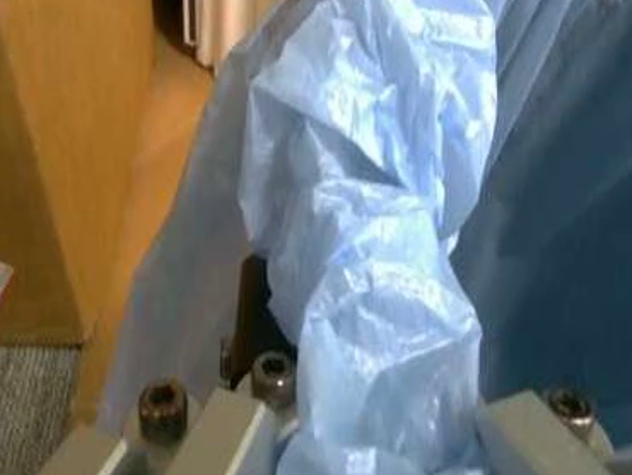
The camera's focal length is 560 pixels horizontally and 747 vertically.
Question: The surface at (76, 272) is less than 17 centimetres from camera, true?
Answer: No

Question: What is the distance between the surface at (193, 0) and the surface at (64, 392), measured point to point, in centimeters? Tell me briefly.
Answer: Somewhere around 35.8 centimetres.

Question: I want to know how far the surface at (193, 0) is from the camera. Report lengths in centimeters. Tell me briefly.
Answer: Depth: 62.9 centimetres.

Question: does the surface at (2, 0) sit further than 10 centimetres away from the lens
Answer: Yes

